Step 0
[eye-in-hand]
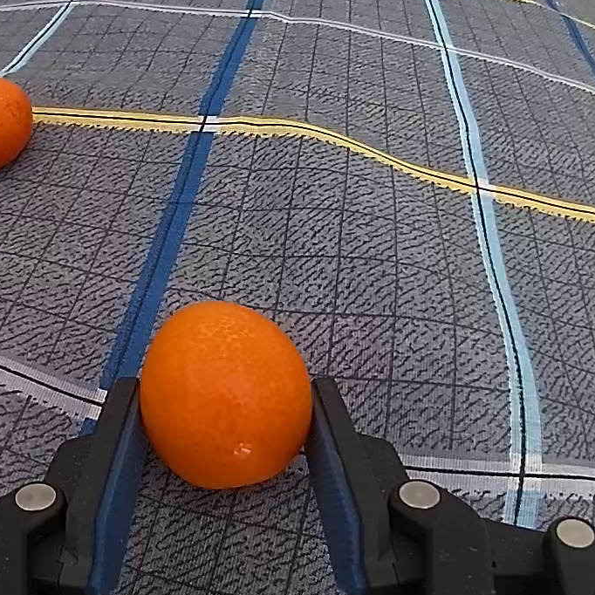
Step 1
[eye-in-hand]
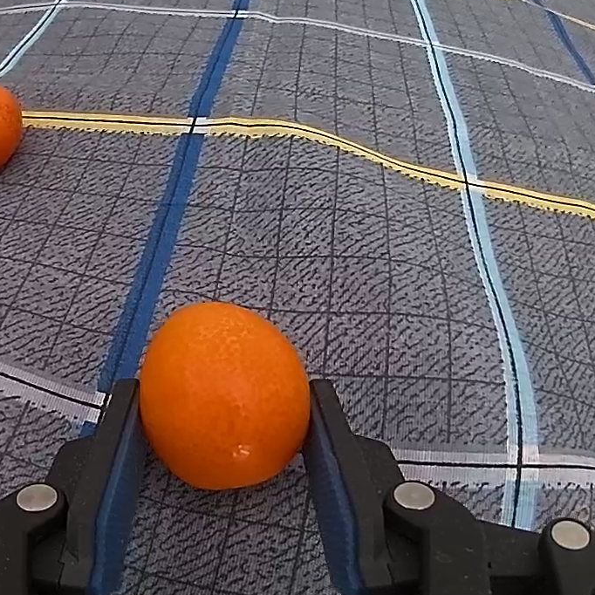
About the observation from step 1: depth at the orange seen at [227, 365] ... 10cm
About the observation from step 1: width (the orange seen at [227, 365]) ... 3cm
